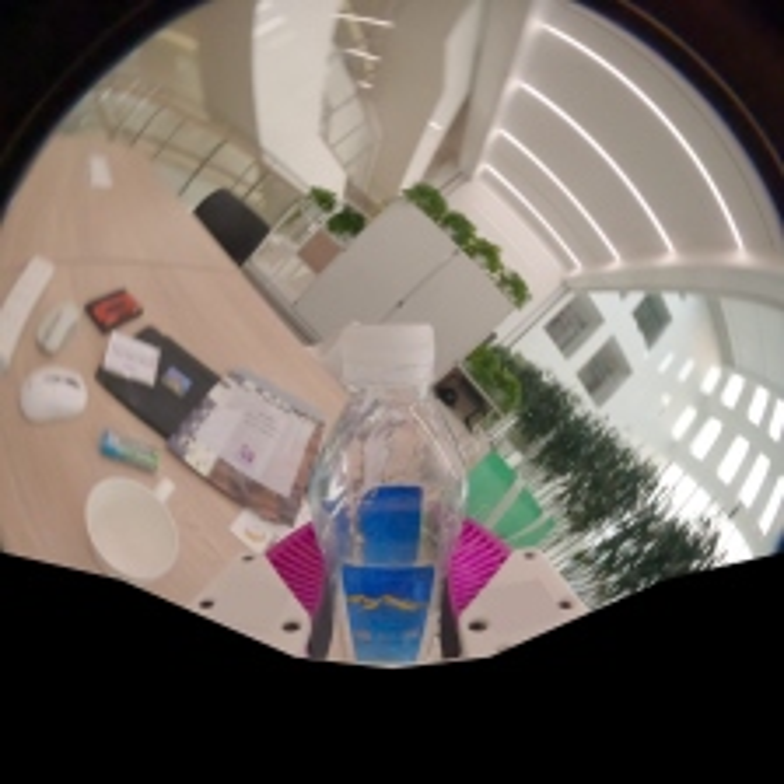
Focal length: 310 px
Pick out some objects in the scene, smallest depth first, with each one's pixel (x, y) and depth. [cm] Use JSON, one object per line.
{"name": "white card", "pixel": [257, 533], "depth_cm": 35.1}
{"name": "black folder", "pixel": [183, 379], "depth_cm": 40.8}
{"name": "black chair", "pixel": [222, 215], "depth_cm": 112.1}
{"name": "green potted plant", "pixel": [421, 194], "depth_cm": 244.9}
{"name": "green potted plant", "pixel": [463, 232], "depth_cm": 256.3}
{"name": "green potted plant", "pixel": [484, 250], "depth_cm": 259.4}
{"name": "green potted plant", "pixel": [320, 197], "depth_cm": 260.5}
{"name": "white cabinet", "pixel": [404, 267], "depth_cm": 262.7}
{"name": "green potted plant", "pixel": [516, 288], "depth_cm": 269.3}
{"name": "green potted plant", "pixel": [344, 225], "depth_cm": 275.2}
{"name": "green potted plant", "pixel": [488, 369], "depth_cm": 299.7}

